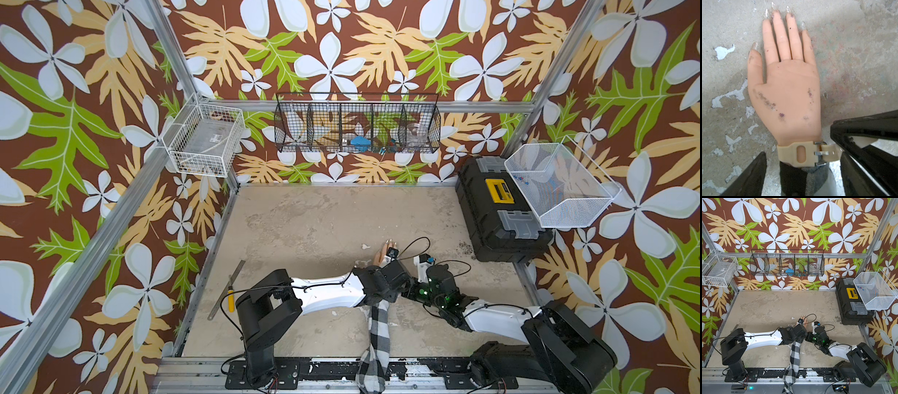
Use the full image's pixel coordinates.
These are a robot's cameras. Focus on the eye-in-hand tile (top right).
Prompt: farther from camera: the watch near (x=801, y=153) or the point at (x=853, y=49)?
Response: the point at (x=853, y=49)

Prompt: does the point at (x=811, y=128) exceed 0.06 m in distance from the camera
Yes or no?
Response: yes

